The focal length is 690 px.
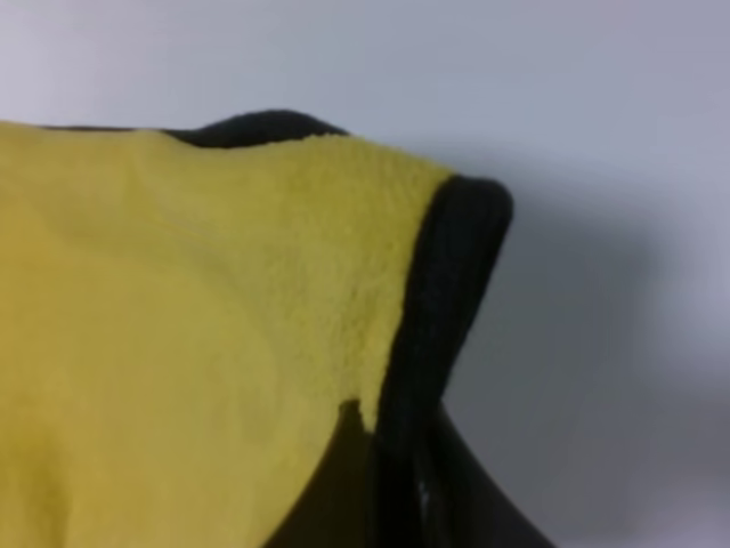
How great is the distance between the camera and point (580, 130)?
215 millimetres

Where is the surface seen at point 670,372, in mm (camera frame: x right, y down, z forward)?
(98, 32, 227)

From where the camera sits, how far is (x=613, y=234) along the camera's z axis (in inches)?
8.65

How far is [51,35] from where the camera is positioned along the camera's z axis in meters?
0.21

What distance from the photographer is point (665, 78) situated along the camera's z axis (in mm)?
212

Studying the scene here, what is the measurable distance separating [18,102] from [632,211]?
0.19 m

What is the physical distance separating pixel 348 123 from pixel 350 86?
1.1 cm

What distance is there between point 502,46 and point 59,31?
0.13 metres

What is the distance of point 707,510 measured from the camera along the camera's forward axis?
0.769ft

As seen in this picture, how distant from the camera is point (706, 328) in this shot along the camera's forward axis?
0.736 feet

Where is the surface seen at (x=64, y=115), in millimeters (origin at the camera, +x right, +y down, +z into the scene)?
(-93, -49, 216)

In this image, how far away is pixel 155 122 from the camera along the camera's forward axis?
0.22m

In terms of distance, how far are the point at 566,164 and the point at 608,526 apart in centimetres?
12.1

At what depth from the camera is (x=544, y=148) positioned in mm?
216

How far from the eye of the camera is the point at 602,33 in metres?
0.21

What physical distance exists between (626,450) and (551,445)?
0.081 ft

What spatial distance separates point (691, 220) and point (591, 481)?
9.0 cm

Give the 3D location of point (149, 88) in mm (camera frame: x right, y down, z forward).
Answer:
(-67, -57, 215)
